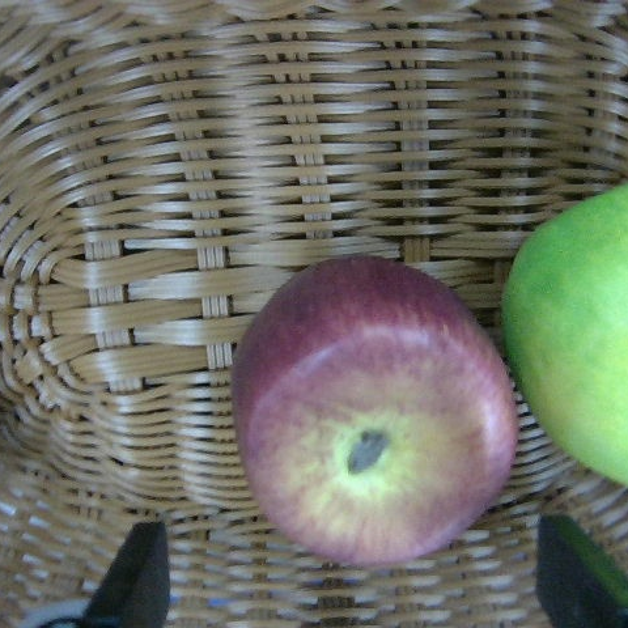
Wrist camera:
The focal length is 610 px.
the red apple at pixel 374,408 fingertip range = 42 millimetres
